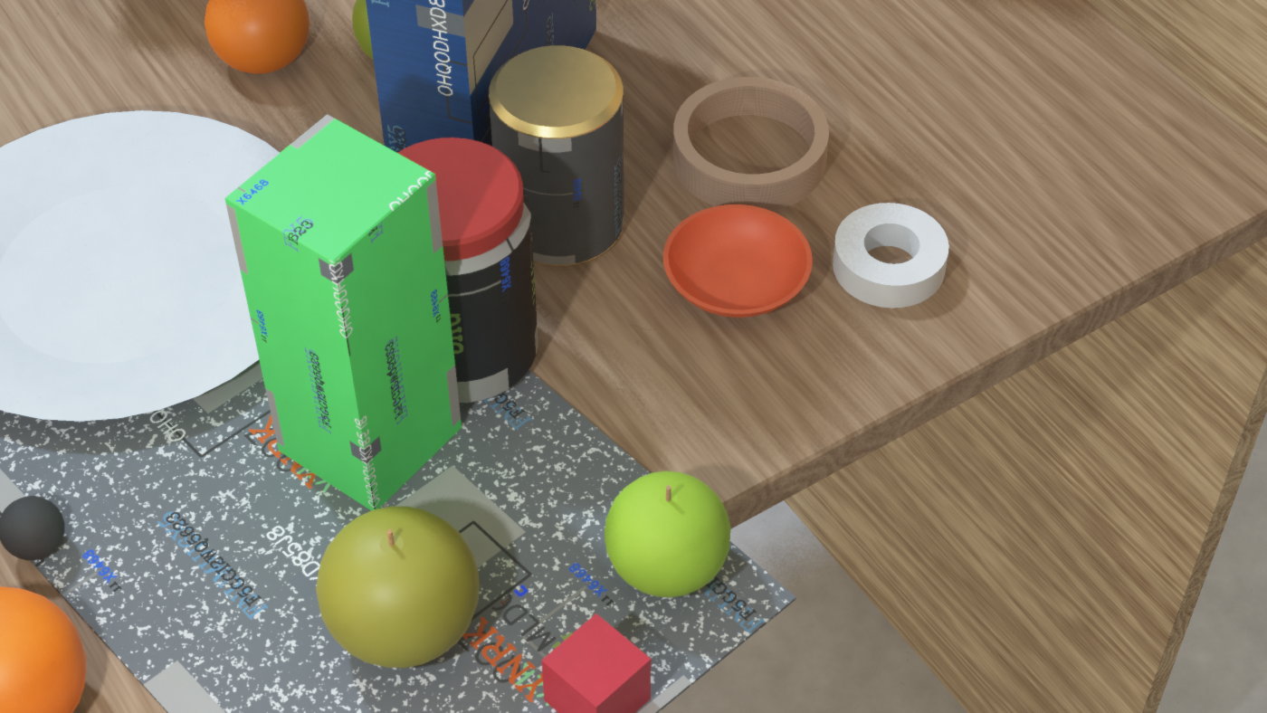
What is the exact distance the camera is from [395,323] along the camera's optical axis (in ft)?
3.345

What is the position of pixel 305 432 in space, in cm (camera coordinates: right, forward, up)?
(-17.0, 108.5, -3.9)

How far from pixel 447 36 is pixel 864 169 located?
287mm

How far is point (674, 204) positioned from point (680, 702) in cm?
86.4

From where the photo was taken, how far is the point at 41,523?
1.057 metres

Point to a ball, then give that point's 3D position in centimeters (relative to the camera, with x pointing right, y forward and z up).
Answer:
[31,527], at (-30.3, 105.4, -8.6)

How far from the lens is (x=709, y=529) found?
1.028 m

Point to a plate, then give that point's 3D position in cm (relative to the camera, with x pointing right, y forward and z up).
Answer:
(121, 264), at (-29.4, 120.5, 5.3)

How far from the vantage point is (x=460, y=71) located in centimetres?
113.0

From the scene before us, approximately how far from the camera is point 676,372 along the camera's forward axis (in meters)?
1.161

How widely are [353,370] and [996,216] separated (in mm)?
428

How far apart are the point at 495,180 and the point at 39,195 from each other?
0.324 meters

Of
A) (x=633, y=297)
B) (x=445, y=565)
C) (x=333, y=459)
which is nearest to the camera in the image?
(x=445, y=565)

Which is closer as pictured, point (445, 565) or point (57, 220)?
point (445, 565)

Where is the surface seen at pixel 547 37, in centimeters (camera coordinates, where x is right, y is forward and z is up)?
(-5.1, 124.9, 19.0)

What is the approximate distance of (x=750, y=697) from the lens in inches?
78.83

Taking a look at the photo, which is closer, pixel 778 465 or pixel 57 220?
pixel 778 465

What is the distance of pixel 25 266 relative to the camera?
1.204m

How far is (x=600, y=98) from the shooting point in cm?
114.3
